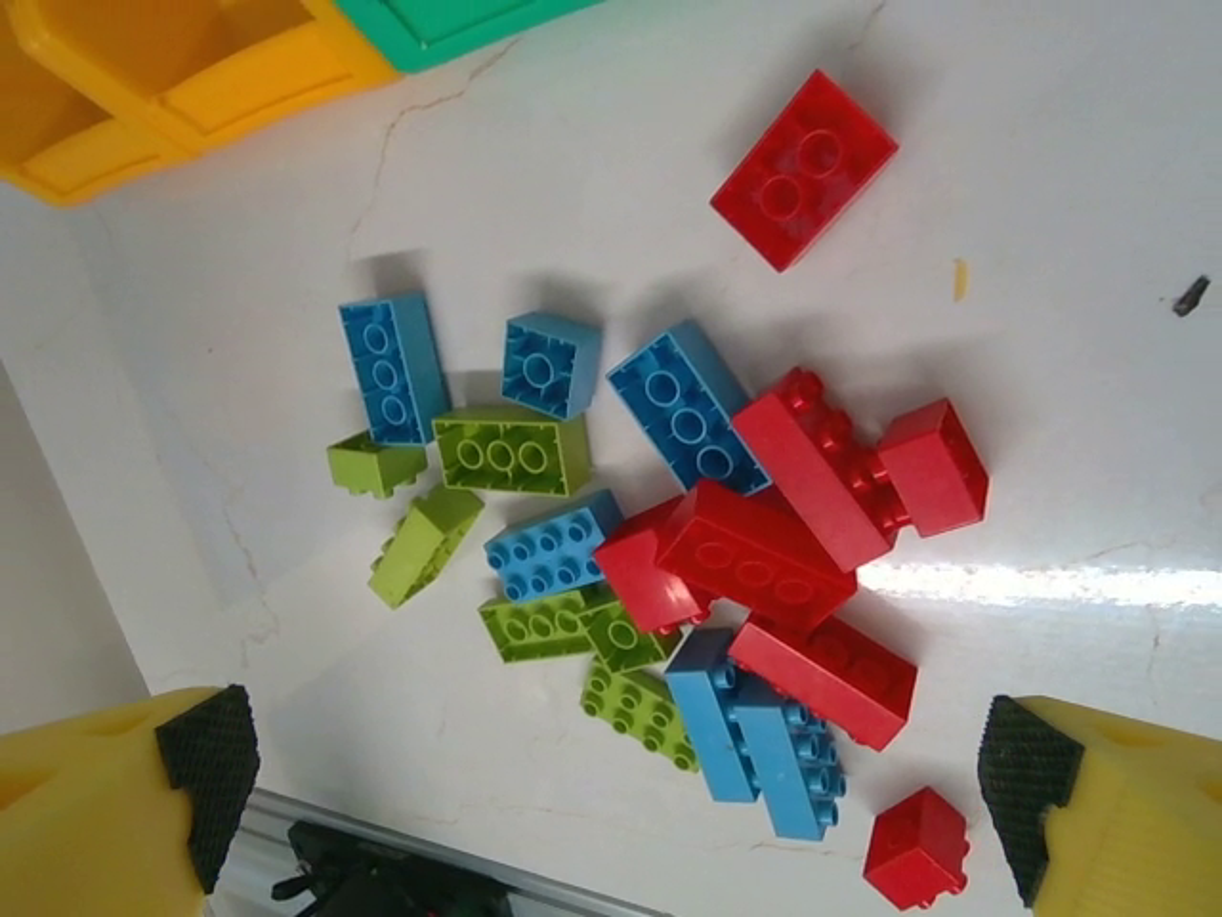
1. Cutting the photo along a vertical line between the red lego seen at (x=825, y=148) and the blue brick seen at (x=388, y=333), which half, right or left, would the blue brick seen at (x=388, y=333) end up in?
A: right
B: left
B
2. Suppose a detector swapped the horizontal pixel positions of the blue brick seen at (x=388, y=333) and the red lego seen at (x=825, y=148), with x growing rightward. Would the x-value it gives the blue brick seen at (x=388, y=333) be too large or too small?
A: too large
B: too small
A
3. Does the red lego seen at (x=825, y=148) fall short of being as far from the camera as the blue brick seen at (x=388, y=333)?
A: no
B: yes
B
